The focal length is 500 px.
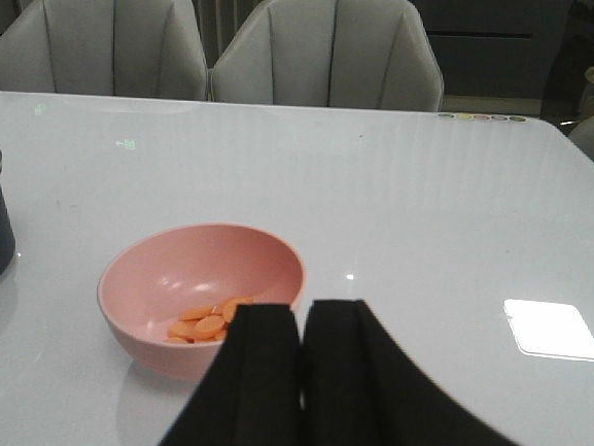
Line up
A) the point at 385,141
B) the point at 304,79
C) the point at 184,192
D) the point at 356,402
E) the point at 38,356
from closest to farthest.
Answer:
the point at 356,402 → the point at 38,356 → the point at 184,192 → the point at 385,141 → the point at 304,79

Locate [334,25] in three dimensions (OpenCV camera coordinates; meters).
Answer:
(0.077, -0.413, 1.042)

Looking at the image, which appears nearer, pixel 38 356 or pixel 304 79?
pixel 38 356

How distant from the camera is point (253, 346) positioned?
0.10 meters

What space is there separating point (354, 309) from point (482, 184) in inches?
20.21

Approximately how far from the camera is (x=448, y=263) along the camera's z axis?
445 mm

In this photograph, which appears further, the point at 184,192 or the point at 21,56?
the point at 21,56

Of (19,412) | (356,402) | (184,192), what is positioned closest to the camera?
(356,402)

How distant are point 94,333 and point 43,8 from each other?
0.95 metres

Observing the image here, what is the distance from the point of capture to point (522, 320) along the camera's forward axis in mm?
382

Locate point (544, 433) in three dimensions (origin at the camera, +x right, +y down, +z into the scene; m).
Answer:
(0.143, 0.121, 0.299)

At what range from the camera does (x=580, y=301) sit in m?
0.40

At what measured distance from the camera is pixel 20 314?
0.38 meters

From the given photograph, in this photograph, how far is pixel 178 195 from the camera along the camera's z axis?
554 mm

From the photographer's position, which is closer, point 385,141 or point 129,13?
point 385,141

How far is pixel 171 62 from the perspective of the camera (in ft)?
3.38

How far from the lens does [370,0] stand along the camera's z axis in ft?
3.32

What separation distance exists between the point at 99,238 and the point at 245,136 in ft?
0.98

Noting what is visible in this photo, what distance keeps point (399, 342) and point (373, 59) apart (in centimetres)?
77.6

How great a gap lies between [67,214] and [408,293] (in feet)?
1.13

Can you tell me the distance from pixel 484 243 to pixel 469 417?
425 millimetres

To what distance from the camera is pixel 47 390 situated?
0.32 metres

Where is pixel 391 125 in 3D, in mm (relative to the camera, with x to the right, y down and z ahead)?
(143, -148, 756)
